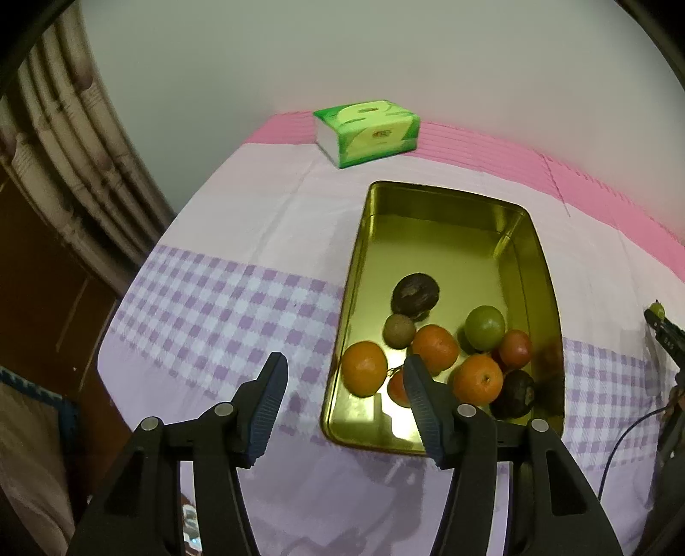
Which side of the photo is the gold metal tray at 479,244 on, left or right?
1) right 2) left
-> 1)
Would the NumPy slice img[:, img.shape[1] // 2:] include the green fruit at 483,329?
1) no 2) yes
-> 2)
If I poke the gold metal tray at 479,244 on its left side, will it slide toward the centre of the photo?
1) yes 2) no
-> 2)
